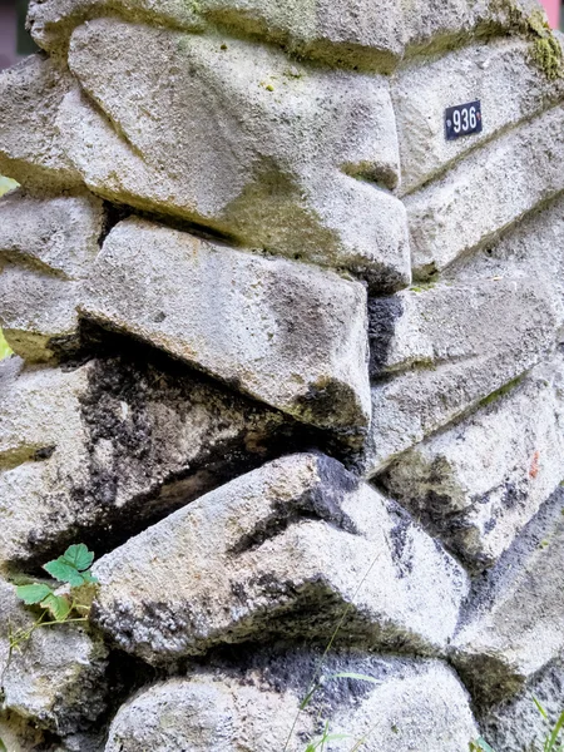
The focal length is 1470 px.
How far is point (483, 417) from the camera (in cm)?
240.4
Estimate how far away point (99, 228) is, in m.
2.296
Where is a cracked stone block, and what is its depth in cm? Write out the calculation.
Pixel: (280, 569)
Edge pixels: (99, 579), (453, 559)
Size in pixels = sqrt((453 - 99)**2 + (579 - 559)**2) = 355 px
Real size ~ 51.0 cm
Distance = focal length * real size / size in pixels = 1470 * 51.0 / 355 = 211.2 cm
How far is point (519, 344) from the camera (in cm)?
243.8
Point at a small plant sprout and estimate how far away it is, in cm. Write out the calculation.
Pixel: (63, 599)
Edge pixels: (13, 648), (93, 554)
Size in pixels = sqrt((93 - 13)**2 + (648 - 554)**2) = 123 px
Real size ~ 18.4 cm
Distance = focal length * real size / size in pixels = 1470 * 18.4 / 123 = 219.9 cm
